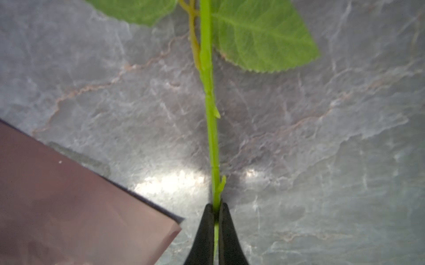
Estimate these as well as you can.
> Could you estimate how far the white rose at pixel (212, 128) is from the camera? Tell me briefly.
Roughly 3.1 in from the viewpoint.
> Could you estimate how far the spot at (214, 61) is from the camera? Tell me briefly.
Roughly 2.7 in from the viewpoint.
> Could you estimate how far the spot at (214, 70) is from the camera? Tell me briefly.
Roughly 2.8 in from the viewpoint.
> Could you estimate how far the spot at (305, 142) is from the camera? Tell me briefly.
Roughly 3.1 in from the viewpoint.
